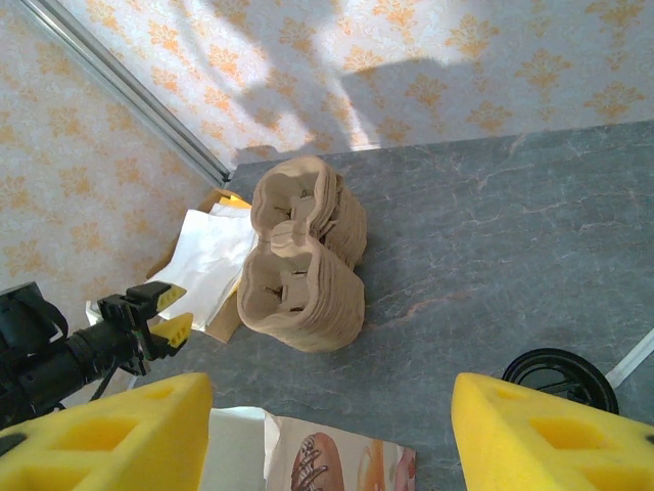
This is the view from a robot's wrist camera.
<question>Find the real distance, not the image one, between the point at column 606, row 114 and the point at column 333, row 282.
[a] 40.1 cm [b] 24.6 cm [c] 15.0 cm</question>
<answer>[a] 40.1 cm</answer>
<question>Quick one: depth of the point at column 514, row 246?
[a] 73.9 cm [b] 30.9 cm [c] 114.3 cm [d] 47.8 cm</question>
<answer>[d] 47.8 cm</answer>
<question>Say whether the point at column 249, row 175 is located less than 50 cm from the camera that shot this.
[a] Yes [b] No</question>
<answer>[b] No</answer>
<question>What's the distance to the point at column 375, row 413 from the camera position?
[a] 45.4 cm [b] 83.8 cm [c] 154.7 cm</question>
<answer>[a] 45.4 cm</answer>
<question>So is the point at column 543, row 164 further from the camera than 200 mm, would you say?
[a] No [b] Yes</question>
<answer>[b] Yes</answer>
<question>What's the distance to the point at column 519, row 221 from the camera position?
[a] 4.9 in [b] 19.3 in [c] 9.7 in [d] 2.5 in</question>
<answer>[b] 19.3 in</answer>
